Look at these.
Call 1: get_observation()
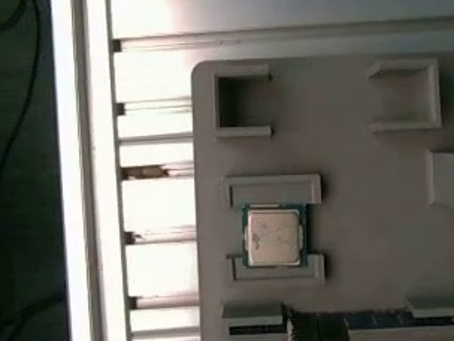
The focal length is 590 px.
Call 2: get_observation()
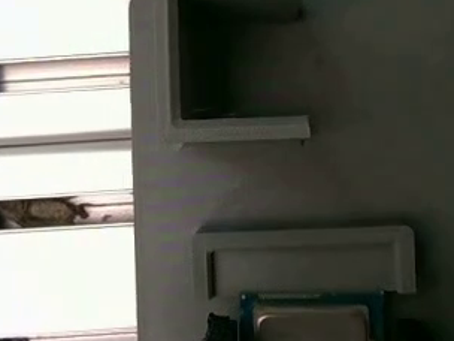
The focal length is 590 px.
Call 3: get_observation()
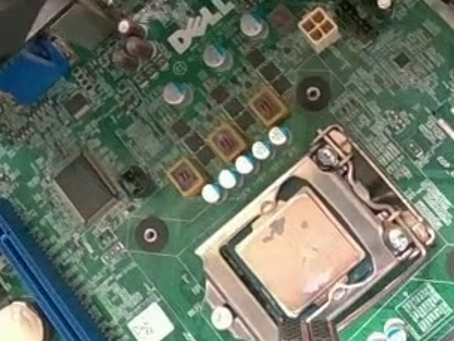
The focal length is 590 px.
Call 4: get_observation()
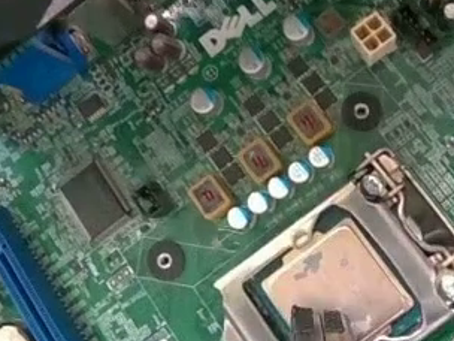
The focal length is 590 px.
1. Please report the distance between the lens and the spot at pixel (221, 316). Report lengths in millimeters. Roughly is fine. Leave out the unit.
181
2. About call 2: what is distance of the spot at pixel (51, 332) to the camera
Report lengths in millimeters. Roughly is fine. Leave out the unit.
182
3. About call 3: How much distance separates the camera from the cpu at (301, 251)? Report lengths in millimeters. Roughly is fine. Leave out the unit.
195
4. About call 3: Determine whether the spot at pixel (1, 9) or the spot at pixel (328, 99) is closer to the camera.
spot at pixel (1, 9)
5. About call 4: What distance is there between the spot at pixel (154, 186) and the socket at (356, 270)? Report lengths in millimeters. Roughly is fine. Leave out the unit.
66
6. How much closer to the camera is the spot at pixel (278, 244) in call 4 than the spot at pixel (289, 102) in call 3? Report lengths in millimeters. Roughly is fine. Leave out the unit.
30
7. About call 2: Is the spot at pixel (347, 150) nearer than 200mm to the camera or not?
Yep
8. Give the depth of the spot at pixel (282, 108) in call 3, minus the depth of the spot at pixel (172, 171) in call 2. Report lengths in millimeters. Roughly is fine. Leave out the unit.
29
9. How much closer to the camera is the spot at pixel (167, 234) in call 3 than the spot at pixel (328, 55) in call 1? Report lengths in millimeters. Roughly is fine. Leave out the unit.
144
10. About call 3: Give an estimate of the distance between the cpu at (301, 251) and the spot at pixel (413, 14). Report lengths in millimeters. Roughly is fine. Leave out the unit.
89
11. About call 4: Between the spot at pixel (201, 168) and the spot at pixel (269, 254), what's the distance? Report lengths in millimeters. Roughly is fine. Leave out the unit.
34
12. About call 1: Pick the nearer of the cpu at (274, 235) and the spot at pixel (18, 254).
cpu at (274, 235)
